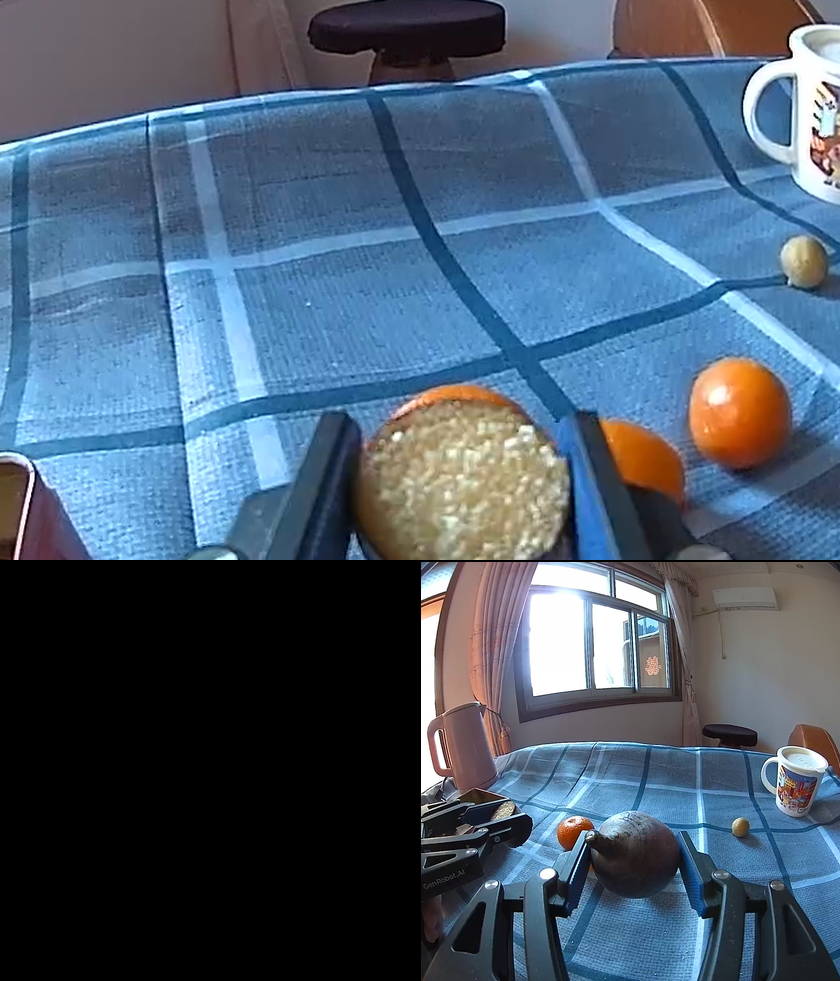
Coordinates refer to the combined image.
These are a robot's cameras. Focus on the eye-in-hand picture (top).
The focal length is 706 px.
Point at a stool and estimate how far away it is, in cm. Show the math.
Pixel: (409, 30)
Edge pixels: (312, 45), (506, 33)
Span in the image = sqrt((506 - 312)^2 + (45 - 33)^2) = 194 px
True span ≈ 57.8 cm
Depth = focal length * true span / span in the image = 706 * 57.8 / 194 = 210.3 cm
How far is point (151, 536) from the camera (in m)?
0.192
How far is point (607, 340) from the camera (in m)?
0.285
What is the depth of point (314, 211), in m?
0.353
